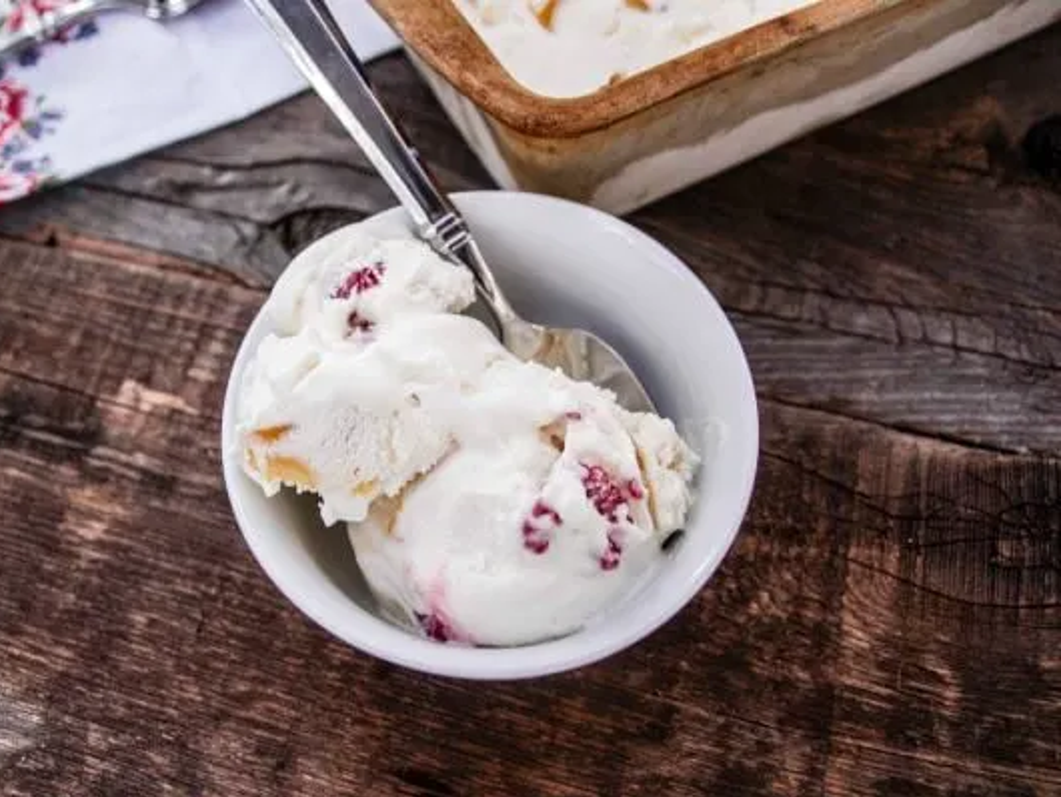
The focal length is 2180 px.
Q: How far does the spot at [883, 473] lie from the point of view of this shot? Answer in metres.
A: ~0.568 metres
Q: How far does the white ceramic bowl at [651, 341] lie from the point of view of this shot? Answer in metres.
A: ~0.537 metres
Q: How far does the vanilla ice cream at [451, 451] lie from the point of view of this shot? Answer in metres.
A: ~0.500 metres
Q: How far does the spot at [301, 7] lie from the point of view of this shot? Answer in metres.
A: ~0.540 metres
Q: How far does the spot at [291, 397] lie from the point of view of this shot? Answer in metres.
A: ~0.492 metres
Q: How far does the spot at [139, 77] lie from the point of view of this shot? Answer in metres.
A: ~0.634 metres
